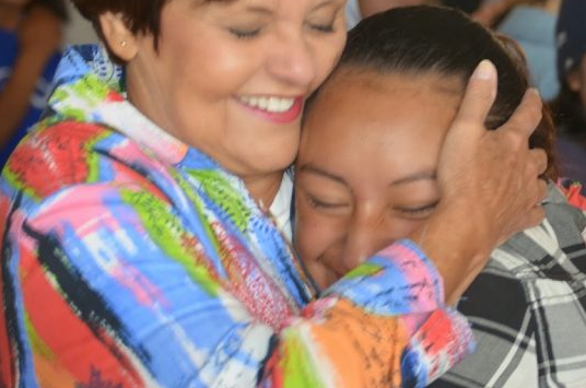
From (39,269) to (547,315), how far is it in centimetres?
50

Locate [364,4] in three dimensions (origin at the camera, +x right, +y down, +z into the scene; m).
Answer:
(0.21, -0.55, 4.18)

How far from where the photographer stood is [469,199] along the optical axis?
4.71ft

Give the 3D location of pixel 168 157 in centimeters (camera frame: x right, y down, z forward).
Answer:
(-13, -4, 146)

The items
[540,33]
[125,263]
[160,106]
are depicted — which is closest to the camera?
[125,263]

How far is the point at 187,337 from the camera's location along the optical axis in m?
1.26

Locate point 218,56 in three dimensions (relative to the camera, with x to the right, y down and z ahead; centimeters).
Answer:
(-8, -14, 147)

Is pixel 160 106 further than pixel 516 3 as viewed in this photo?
No

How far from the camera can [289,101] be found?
1.54m

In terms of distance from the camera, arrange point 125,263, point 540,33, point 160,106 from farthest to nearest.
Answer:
point 540,33 → point 160,106 → point 125,263

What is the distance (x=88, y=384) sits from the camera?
130cm

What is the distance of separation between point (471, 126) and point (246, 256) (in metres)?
0.28

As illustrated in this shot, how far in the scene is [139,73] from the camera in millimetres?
1549

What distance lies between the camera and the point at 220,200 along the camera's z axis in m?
1.46

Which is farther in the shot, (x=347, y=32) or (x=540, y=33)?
(x=540, y=33)

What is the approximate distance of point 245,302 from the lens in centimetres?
140

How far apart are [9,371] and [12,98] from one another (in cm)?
287

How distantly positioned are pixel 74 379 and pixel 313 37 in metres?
0.45

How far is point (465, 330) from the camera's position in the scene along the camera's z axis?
1.35 meters

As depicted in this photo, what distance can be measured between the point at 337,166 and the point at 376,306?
0.99ft

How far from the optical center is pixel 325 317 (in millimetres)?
1295

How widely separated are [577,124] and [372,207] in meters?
1.07

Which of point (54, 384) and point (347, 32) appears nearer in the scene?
point (54, 384)
